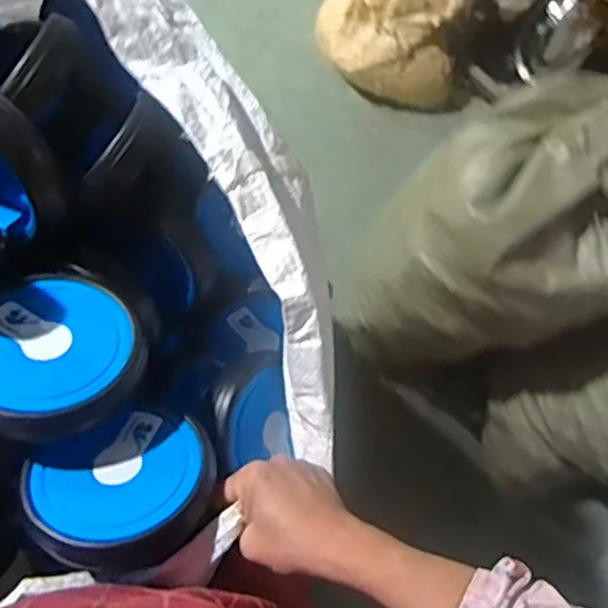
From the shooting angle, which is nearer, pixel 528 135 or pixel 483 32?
pixel 528 135

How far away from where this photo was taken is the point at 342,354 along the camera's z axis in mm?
1424

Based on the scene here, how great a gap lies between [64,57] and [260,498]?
372mm

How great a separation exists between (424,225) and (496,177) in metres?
0.147

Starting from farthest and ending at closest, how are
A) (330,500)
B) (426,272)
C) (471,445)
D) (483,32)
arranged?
(483,32) > (471,445) > (426,272) > (330,500)

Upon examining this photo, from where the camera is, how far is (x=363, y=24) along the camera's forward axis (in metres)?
1.677

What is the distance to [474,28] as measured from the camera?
165.9cm

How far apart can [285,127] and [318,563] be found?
1.495m

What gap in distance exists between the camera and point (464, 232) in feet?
3.129

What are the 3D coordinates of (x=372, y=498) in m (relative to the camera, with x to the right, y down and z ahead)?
(0.146, 0.414, 1.450)

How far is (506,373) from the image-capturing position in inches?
54.45

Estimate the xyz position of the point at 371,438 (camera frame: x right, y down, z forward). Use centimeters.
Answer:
(14.4, 28.6, 145.7)

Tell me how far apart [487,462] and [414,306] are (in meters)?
0.429

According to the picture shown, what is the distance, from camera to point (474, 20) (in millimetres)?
1644

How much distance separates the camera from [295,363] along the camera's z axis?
526mm

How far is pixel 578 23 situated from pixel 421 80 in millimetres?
365

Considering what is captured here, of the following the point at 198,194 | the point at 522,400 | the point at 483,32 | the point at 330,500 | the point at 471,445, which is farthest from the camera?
the point at 483,32

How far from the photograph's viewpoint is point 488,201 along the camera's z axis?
93.6 cm

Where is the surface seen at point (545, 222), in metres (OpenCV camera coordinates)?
(0.328, -0.111, 0.925)

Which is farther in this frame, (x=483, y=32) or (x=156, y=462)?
(x=483, y=32)

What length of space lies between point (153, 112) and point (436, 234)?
55.8cm

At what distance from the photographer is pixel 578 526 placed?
132.1cm

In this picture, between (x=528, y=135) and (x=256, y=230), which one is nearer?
(x=256, y=230)
